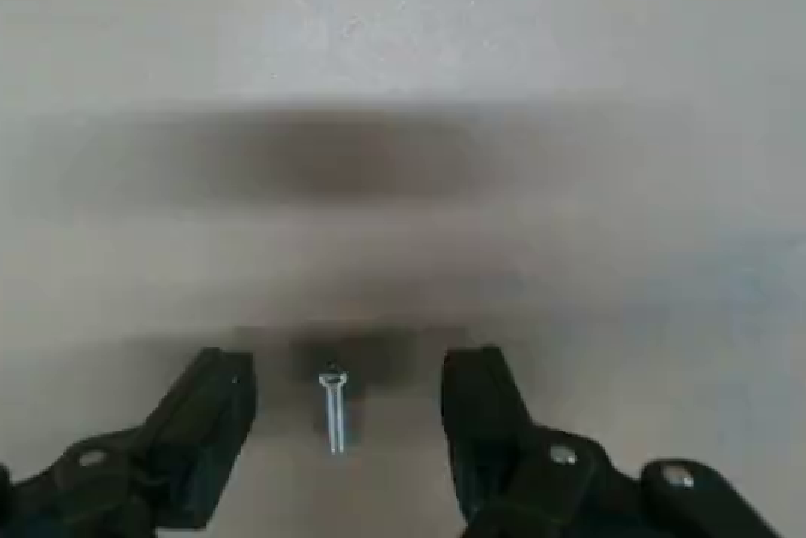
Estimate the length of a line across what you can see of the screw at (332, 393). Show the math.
Real span ≈ 3.0 cm
Edge pixels: (332, 362), (332, 453)
Span in pixels = 453 − 362 = 91 px
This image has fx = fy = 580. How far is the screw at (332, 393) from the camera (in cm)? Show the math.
Distance = focal length × real span / span in pixels = 580 × 3.0 / 91 = 19.1 cm
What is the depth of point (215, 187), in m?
0.17
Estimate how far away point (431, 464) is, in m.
0.19
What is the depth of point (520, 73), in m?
0.17
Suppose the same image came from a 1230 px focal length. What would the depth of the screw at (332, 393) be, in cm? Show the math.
Distance = focal length × real span / span in pixels = 1230 × 3.0 / 91 = 40.5 cm
